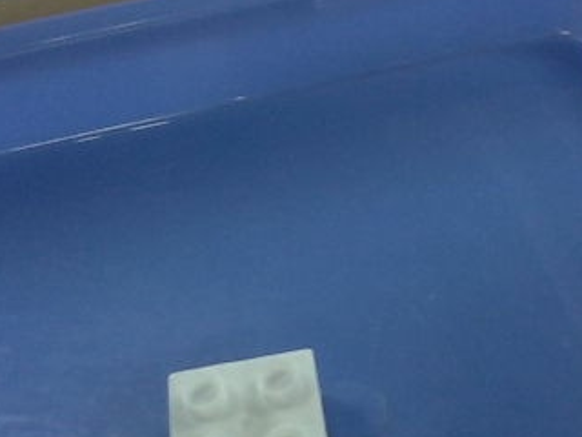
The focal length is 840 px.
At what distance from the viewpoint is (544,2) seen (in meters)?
0.269

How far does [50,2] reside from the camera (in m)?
0.324

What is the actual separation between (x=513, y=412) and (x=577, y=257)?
0.161ft

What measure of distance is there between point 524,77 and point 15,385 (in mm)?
174

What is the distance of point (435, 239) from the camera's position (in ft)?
0.741

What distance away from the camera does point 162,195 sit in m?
0.249

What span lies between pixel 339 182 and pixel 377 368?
0.206 feet

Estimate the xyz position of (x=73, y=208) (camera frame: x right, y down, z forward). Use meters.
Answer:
(-0.064, -0.003, 0.249)

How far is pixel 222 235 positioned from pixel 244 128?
0.141ft

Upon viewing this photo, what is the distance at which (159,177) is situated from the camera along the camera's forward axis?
0.832ft

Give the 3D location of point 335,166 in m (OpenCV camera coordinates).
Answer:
(0.013, -0.015, 0.248)

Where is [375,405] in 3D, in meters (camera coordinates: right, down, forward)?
(0.020, 0.044, 0.196)

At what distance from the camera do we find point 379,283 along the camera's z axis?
0.718 ft

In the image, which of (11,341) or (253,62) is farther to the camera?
(253,62)

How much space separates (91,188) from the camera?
0.254 m

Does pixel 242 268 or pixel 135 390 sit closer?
pixel 135 390

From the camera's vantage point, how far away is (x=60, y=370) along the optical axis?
8.40 inches

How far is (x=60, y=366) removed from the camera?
0.701 ft

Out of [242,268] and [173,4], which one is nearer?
[242,268]

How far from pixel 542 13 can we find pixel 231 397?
0.168 metres

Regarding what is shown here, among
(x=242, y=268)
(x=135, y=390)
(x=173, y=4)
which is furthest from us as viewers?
(x=173, y=4)

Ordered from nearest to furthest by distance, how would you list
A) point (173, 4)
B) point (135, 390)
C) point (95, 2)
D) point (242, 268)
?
point (135, 390) < point (242, 268) < point (173, 4) < point (95, 2)

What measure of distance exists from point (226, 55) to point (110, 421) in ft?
0.387
